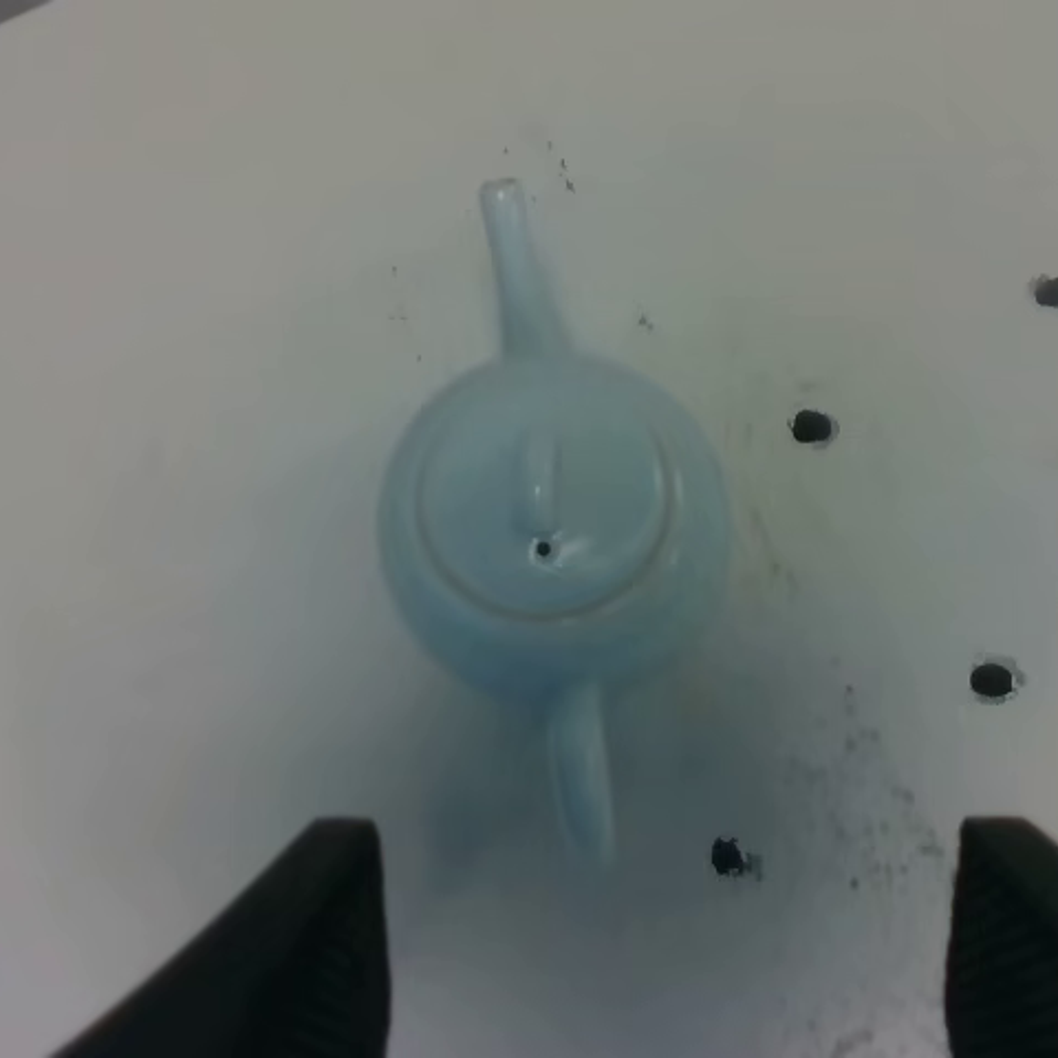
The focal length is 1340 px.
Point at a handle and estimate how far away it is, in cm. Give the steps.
Pixel: (583, 783)
Edge pixels: (554, 777), (609, 772)
Size in the image = sqrt((609 - 554)**2 + (777 - 772)**2) = 55 px
Real size ~ 1.2 cm
Distance = focal length * real size / size in the image = 1340 * 1.2 / 55 = 29.2 cm
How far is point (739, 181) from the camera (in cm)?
33.5
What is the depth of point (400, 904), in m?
0.30
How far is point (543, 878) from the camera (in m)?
0.30
